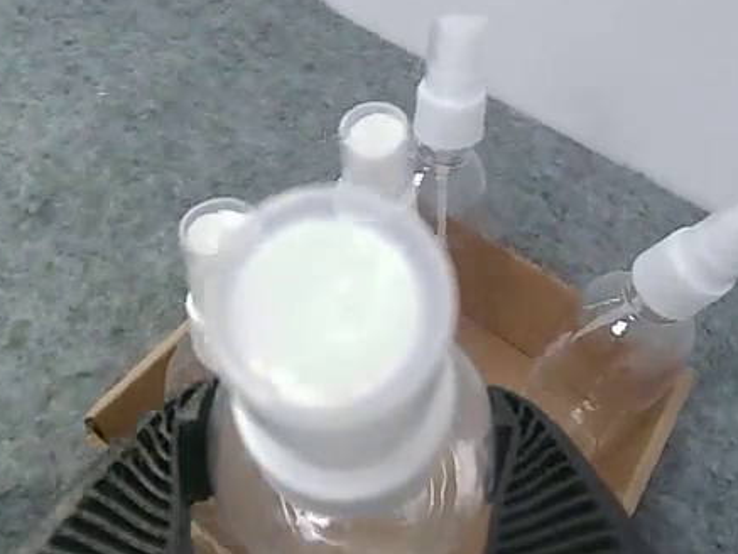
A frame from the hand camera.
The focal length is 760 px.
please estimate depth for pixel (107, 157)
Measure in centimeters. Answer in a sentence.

The depth of pixel (107, 157) is 36.8 cm.

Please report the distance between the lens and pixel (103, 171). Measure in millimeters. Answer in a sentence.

The depth of pixel (103, 171) is 363 mm.

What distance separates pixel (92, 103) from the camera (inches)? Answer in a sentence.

The distance from the camera to pixel (92, 103) is 15.3 in.

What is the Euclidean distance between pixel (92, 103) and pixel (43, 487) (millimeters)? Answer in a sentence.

Between pixel (92, 103) and pixel (43, 487), the distance is 199 mm.

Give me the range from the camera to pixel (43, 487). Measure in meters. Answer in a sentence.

The estimated depth of pixel (43, 487) from the camera is 0.276 m.

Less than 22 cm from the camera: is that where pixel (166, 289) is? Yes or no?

No.

